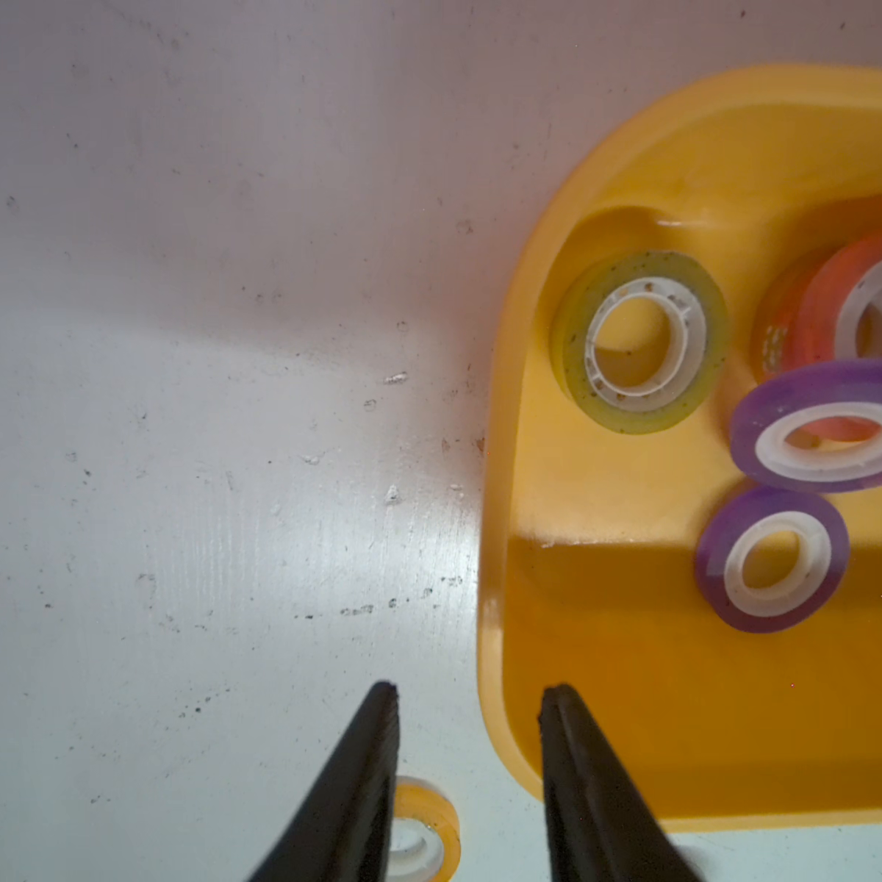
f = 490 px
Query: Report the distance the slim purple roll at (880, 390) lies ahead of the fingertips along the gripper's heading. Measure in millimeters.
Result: 65
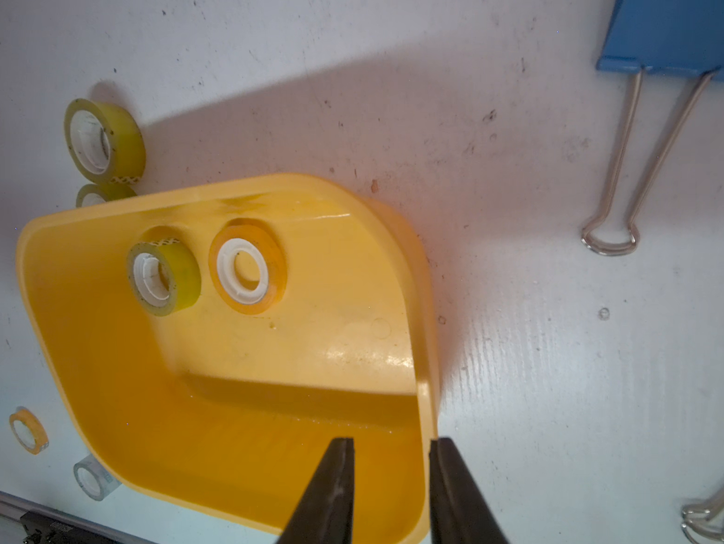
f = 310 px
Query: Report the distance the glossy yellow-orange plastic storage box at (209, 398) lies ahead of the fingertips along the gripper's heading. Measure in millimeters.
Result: 122
